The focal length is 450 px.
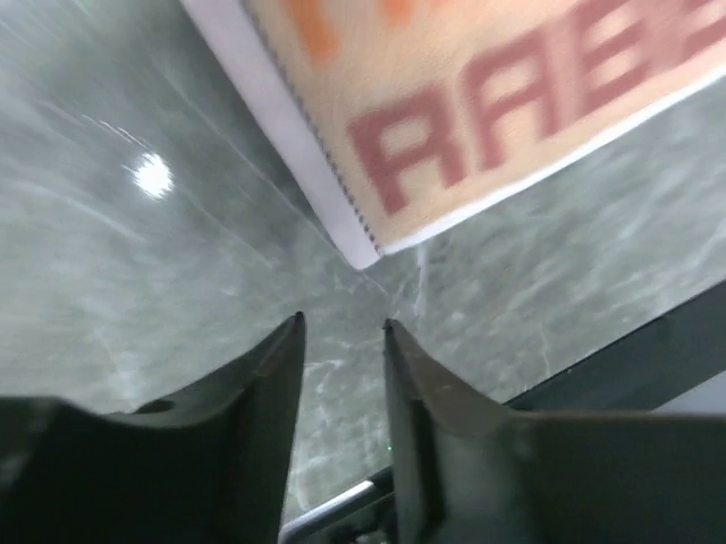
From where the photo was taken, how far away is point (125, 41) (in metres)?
0.12

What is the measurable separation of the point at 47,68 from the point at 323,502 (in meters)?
0.29

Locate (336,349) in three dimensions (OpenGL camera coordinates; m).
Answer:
(-0.012, -0.036, -0.214)

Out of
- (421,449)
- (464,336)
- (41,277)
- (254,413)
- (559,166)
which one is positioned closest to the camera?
(421,449)

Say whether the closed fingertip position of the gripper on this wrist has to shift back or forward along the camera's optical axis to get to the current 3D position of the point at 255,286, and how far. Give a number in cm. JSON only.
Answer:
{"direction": "forward", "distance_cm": 2.8}

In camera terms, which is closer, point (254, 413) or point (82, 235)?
point (254, 413)

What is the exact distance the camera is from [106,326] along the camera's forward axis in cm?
16.8

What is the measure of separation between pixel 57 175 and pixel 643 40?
20.6 centimetres

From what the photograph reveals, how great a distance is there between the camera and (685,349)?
1.032 ft

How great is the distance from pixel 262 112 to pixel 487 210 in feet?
0.33

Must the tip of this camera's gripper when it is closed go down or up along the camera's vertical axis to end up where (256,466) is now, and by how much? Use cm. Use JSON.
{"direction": "down", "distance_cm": 2.1}

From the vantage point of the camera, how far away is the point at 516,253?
211mm

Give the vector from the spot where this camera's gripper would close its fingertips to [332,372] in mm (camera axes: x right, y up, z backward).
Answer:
(-8, -31, -73)

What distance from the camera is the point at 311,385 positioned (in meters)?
0.22

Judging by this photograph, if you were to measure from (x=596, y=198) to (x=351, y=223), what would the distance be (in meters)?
0.12

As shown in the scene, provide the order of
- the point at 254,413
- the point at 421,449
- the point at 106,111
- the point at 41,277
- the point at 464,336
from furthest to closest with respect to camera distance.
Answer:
1. the point at 464,336
2. the point at 41,277
3. the point at 106,111
4. the point at 254,413
5. the point at 421,449

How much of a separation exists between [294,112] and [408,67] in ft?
0.13

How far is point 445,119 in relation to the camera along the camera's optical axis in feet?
0.52

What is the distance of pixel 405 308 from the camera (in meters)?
0.21

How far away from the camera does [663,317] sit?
286 mm

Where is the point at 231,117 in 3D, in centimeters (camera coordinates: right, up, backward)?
(-4.0, 4.9, -13.7)

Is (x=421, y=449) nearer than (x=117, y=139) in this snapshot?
Yes

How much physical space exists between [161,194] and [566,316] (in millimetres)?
219

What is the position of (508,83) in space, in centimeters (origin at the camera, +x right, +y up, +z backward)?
(5.3, 6.8, -15.7)

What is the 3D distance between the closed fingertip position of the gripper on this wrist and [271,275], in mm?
44

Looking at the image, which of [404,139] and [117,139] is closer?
[117,139]

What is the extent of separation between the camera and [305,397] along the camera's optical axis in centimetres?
22.8
